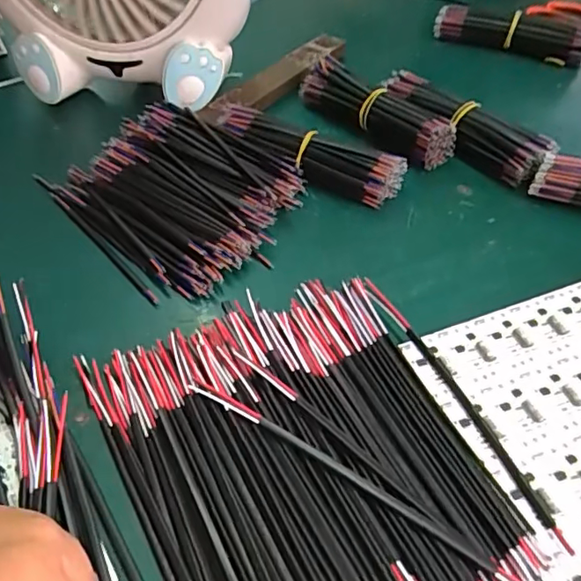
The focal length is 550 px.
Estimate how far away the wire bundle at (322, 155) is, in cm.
42.2
